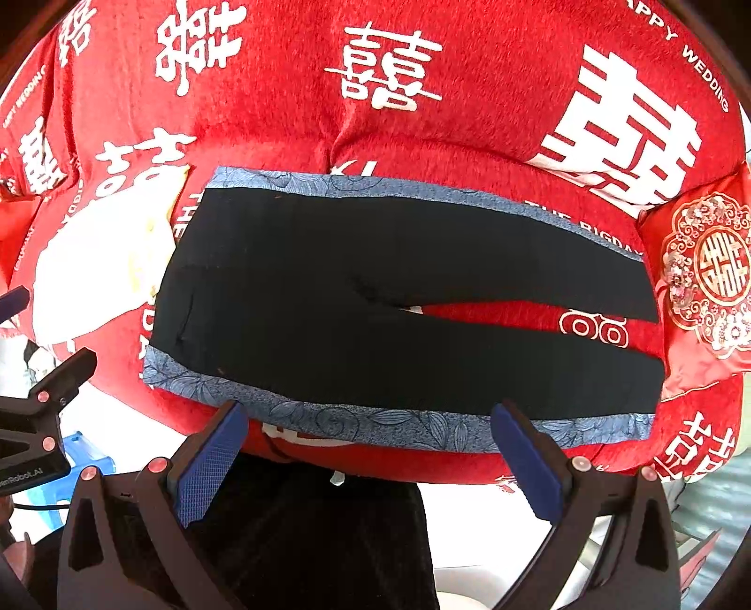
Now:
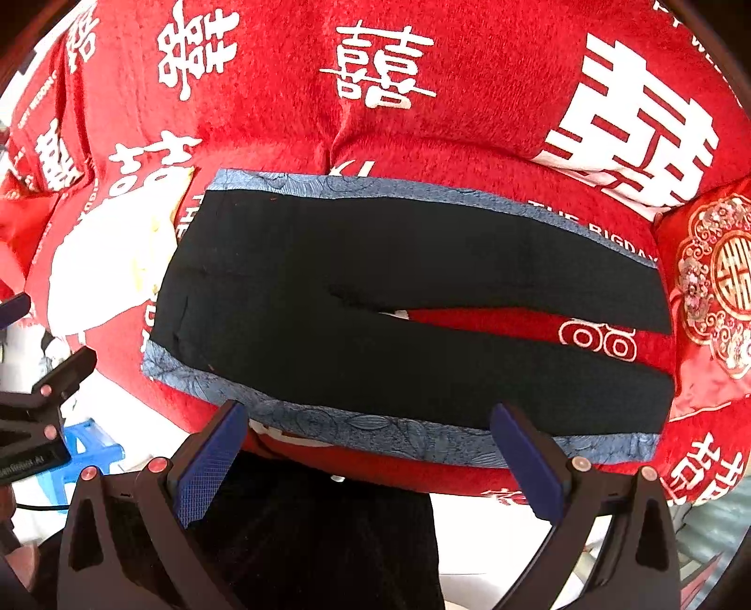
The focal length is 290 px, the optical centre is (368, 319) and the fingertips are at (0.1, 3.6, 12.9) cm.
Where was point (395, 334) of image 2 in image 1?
[407, 328]
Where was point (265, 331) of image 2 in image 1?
[278, 331]
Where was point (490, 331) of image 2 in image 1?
[498, 323]
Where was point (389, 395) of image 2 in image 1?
[405, 388]
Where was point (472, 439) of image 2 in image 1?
[489, 427]
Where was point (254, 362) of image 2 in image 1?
[264, 362]
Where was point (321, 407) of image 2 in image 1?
[344, 405]
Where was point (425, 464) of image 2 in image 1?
[445, 454]
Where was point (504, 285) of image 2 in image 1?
[509, 280]
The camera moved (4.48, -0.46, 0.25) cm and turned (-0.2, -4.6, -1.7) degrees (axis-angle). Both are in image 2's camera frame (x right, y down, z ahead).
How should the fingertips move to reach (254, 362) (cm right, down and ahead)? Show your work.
Same point in image 1: (264, 362)
Lens distortion: too large to triangulate
Depth ≈ 31.9 cm
Right of the camera ≈ -13.5 cm
Down from the camera ≈ 5.1 cm
Offset = (right, down, depth) − fingertips = (-13.5, 5.1, 31.9) − (0.1, 3.6, 12.9) = (-13.6, 1.5, 19.0) cm
Is that point where the fingertips would close? no
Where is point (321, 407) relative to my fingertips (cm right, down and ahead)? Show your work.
Same point in image 1: (344, 405)
Lens distortion: small
With the camera's turn undone = (344, 405) rotated by (0.2, 4.6, 1.7) degrees = (365, 403)
Shift in x = 365 − 321 = 44 px
Pixels from centre = 365 − 368 = -3 px
Depth = (focal length × move right − pixels from centre × move ahead) ÷ shift = (290 × 4.48 − (-3) × 0.25) ÷ 44 = (1299.2 − (-0.75)) ÷ 44 = 1299.95 ÷ 44 = 29.5 cm
Right of the camera ≈ -5.0 cm
Down from the camera ≈ 9.4 cm
Offset = (right, down, depth) − fingertips = (-5.0, 9.4, 29.5) − (0.1, 3.6, 12.9) = (-5.1, 5.8, 16.6) cm
Is that point where the fingertips would close? no
